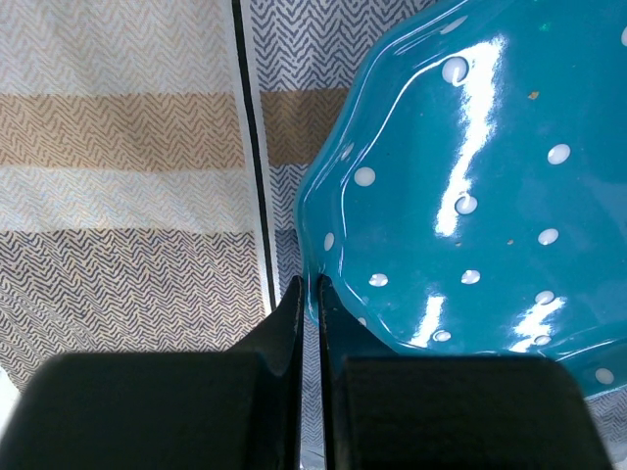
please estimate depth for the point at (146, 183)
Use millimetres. about 139 millimetres
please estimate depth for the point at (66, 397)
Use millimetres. about 32 millimetres
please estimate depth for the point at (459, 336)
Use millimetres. about 179 millimetres
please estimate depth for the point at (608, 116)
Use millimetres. about 122 millimetres
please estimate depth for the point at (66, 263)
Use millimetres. about 158 millimetres
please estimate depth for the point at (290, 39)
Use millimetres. about 115 millimetres
